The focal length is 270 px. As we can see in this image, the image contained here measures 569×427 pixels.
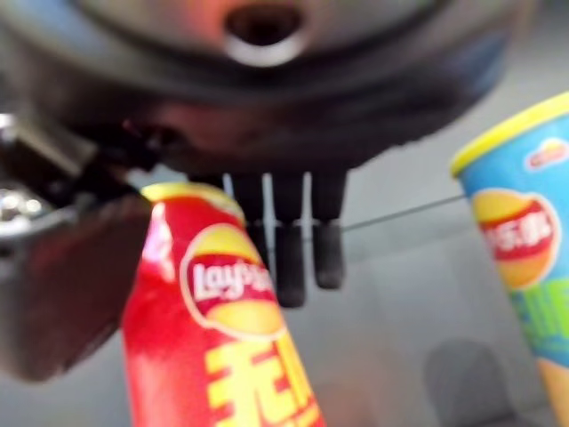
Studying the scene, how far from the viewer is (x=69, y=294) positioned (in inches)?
2.50

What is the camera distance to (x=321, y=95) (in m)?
0.051

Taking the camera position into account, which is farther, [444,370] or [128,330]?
[444,370]

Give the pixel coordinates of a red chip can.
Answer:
(213, 328)

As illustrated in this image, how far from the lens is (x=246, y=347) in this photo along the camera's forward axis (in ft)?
0.257

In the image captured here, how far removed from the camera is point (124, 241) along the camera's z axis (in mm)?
72

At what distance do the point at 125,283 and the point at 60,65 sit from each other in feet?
0.185

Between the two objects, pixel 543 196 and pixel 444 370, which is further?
pixel 444 370

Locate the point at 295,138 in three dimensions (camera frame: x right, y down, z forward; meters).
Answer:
(0.003, -0.020, 0.063)

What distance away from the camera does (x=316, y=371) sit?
281mm

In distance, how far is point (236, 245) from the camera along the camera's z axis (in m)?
0.096

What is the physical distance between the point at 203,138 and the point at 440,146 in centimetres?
34.6

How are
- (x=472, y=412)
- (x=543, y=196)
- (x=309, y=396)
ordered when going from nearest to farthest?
(x=309, y=396) < (x=543, y=196) < (x=472, y=412)

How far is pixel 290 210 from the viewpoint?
0.125 metres

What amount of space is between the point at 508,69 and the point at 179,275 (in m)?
0.465

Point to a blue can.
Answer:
(520, 241)

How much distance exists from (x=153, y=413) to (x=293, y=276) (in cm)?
7.5

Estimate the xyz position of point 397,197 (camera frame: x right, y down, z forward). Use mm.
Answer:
(136, -31, 318)

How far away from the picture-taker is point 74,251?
60 millimetres
